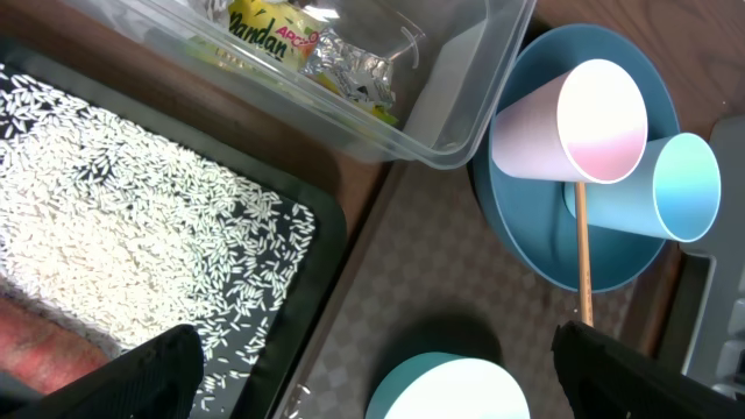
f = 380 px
**From the camera, how far is the wrapper?**
234 millimetres

**Please report the up or down distance, in the wrist camera image, between the gripper's pointing line and the wrapper.**
up 64 millimetres

**Please say distance from gripper finger tip until the rice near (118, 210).**
191 millimetres

**I need the approach-axis distance from the fingertips to the black tray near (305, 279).**
135 millimetres

**What's the sideways correction so the jaws line up with the wrapper?**
left 63 millimetres

**Gripper needs to go left or right to reach the black tray?**
left

